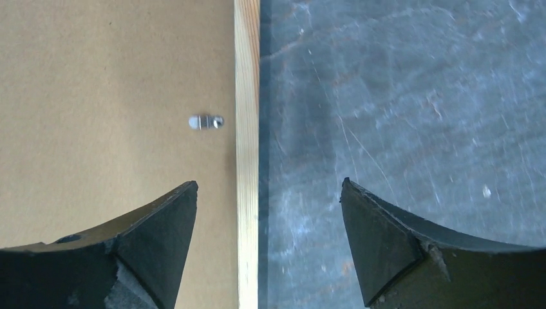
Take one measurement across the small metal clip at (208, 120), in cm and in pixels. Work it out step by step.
Real size ≈ 2.3 cm
Endpoints: (188, 122), (223, 120)
Size in pixels = √((223 − 188)² + (122 − 120)²) = 35 px
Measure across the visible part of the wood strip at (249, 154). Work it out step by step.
Real size ≈ 1.5 cm
Endpoints: (236, 154), (258, 154)
Size in pixels = 258 − 236 = 22 px
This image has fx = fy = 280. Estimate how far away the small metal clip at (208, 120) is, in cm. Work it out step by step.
Distance from the camera = focal length × real size ÷ size in pixels = 280 × 2.3 ÷ 35 = 18.4 cm
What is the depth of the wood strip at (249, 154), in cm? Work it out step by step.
Distance from the camera = focal length × real size ÷ size in pixels = 280 × 1.5 ÷ 22 = 19.1 cm
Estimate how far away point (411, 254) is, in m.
0.07
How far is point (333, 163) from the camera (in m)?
0.21
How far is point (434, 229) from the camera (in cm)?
8.2
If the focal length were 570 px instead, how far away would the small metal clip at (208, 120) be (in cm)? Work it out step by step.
Distance from the camera = focal length × real size ÷ size in pixels = 570 × 2.3 ÷ 35 = 37.5 cm
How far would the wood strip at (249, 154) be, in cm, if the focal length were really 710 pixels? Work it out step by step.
Distance from the camera = focal length × real size ÷ size in pixels = 710 × 1.5 ÷ 22 = 48.4 cm
